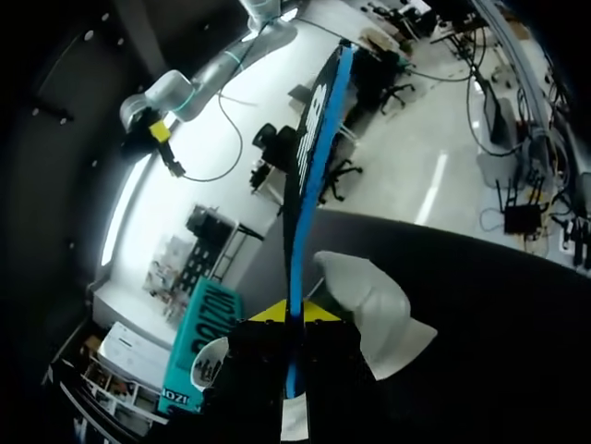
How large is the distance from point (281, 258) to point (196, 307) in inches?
10.49

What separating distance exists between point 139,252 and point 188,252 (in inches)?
45.49

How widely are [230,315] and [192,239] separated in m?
2.506

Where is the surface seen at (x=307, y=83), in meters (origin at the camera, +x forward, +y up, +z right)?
(2.757, 2.519, 0.206)

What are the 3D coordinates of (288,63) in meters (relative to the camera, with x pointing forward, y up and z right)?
(2.586, 2.932, -0.138)

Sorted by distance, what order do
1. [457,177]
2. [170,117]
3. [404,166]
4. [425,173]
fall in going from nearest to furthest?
[457,177], [425,173], [404,166], [170,117]

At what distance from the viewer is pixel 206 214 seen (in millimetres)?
2380

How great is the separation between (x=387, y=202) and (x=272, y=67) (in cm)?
303.9

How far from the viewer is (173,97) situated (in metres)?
0.351

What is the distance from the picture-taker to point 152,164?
7.729 ft

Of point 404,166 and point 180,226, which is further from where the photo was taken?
point 180,226

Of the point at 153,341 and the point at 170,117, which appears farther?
the point at 153,341

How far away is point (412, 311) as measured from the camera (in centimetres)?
15.3

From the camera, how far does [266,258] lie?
62.1cm

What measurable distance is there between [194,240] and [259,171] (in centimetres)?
138.0

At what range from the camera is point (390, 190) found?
1.443 m

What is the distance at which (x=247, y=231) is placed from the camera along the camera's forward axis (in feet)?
9.171

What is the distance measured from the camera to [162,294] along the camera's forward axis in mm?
2708

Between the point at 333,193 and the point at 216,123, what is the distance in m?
2.076

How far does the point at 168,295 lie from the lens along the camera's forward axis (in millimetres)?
2739

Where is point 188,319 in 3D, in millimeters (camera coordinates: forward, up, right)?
(369, -215, -250)

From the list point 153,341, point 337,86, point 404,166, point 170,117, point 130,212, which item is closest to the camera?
point 337,86

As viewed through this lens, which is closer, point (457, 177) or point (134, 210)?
point (457, 177)
